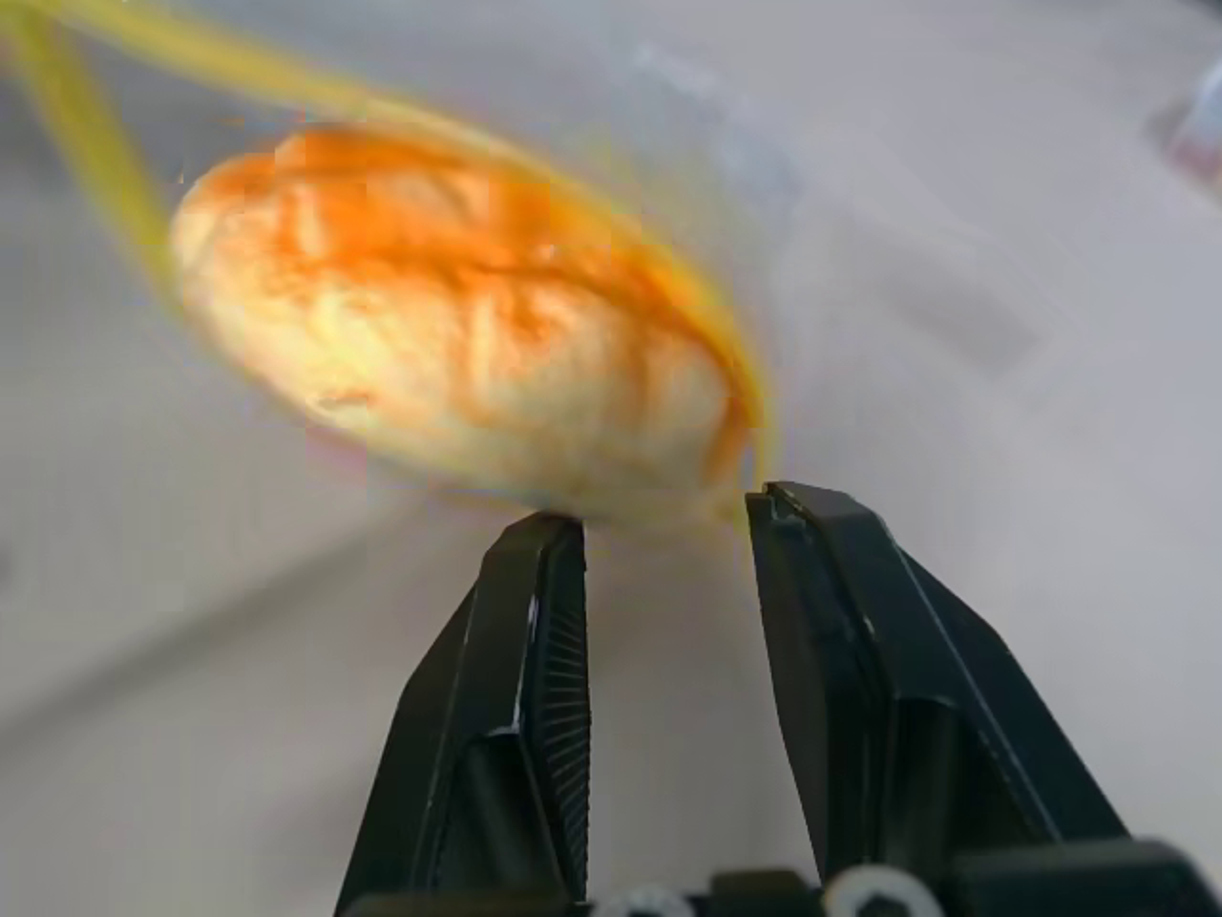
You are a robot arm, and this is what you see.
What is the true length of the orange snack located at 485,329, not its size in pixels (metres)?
0.069 m

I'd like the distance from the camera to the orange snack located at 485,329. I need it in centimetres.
7.7 cm

